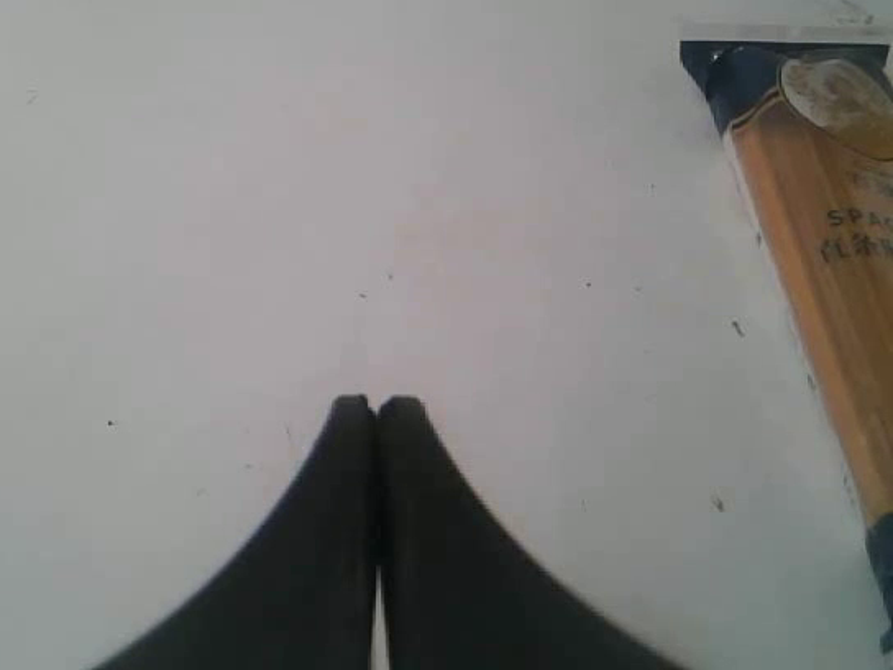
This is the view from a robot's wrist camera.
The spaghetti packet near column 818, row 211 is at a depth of 12.2 inches.
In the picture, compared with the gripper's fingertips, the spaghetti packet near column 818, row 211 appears higher.
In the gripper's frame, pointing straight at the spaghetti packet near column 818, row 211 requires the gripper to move down.
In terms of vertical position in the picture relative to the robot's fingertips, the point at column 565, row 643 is further down.
